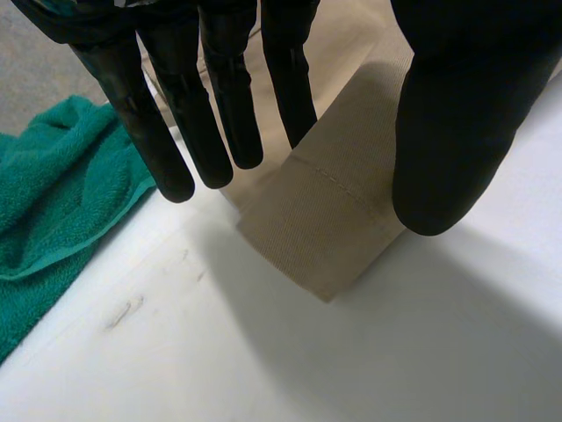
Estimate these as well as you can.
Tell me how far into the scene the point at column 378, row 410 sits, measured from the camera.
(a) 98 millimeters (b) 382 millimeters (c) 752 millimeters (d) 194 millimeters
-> a
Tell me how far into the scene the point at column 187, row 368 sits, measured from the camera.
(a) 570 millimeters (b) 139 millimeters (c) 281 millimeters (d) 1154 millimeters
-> b
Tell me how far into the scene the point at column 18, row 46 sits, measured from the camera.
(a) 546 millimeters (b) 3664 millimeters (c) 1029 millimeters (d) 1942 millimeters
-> a
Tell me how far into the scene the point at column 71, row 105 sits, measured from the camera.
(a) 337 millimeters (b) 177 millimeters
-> a
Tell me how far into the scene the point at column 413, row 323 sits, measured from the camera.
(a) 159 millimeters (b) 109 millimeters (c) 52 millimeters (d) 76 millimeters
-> b
